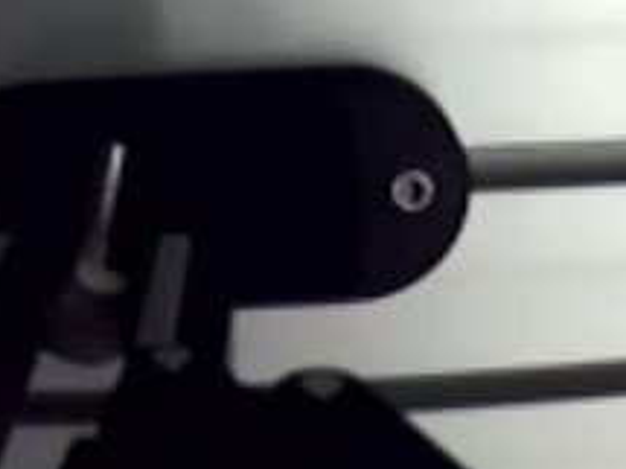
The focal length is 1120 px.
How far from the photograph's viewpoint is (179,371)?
0.133m

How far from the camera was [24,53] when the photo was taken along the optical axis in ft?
0.679

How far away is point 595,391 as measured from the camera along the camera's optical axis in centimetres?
24.2

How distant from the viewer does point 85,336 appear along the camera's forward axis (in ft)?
0.567

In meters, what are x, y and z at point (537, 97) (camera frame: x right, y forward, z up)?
(0.044, 0.213, 0.026)

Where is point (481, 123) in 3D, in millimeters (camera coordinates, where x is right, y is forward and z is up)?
(33, 214, 21)

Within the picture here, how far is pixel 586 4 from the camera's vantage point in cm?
20.6

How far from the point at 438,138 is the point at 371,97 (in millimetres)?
15

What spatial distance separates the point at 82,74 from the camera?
0.209 metres

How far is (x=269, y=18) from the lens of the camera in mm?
206

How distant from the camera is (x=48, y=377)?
0.234m

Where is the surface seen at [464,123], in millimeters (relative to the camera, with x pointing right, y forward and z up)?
(29, 214, 21)

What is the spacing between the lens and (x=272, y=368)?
234 millimetres
